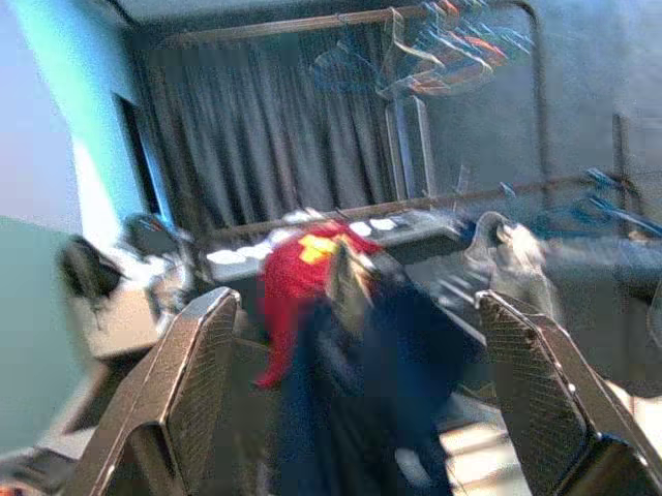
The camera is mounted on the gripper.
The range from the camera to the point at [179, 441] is 7 cm.
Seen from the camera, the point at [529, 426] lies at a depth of 8 cm.
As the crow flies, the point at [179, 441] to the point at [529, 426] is 7 cm.
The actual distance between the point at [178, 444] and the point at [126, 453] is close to 1 cm.
